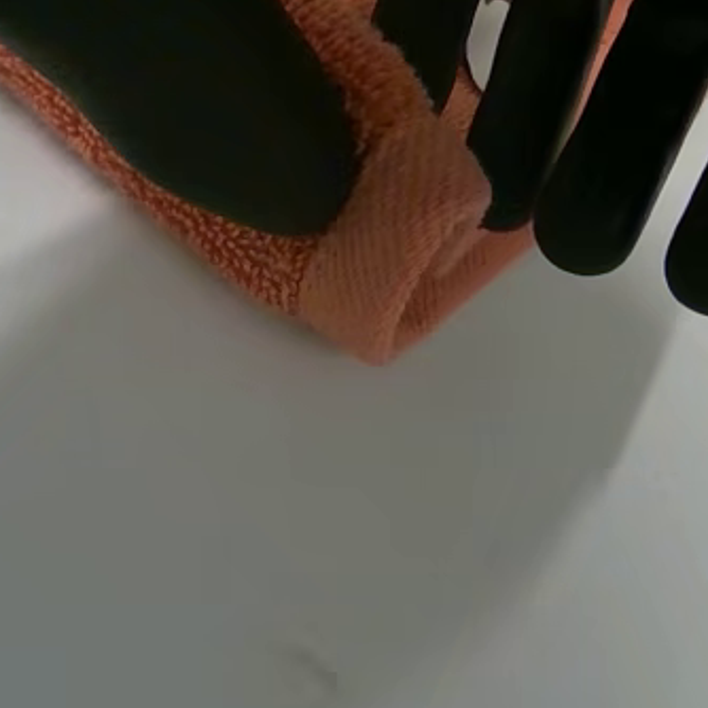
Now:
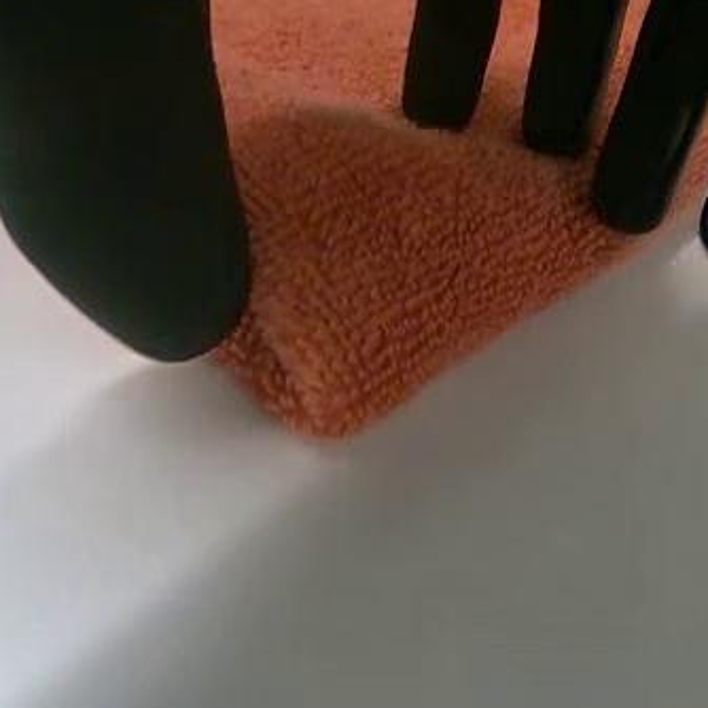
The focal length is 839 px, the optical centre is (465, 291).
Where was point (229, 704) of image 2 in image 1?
out of view
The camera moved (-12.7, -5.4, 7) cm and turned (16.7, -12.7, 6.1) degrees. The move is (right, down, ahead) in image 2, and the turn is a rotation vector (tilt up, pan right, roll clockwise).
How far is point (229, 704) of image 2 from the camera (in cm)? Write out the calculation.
Same point in image 1: out of view, so can't triangulate
Depth ≈ 14.8 cm
